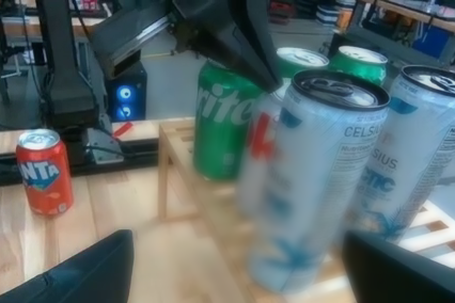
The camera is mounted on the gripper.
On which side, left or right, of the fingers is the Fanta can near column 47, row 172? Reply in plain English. I'd say left.
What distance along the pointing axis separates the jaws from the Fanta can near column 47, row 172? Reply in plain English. Approx. 36.1 centimeters.
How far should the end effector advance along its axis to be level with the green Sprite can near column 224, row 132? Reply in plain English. 23.1 centimeters.
